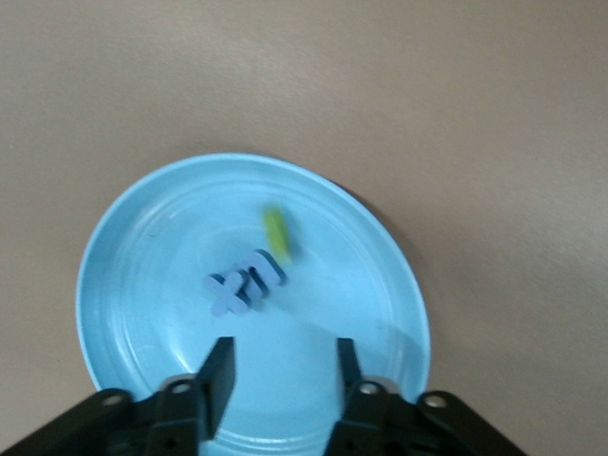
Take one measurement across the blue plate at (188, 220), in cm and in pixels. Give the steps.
Physical size ≈ 19.1 cm
Edges: (77, 304), (423, 304)
Size in pixels = 423 − 77 = 346 px
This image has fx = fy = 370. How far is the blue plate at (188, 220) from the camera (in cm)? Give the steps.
Distance from the camera = focal length × physical size / size in pixels = 370 × 19.1 / 346 = 20.4 cm
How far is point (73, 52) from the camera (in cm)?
21.1
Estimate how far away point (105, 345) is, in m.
0.222
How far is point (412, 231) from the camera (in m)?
0.196
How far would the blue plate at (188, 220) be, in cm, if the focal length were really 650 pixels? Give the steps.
Distance from the camera = focal length × physical size / size in pixels = 650 × 19.1 / 346 = 35.9 cm
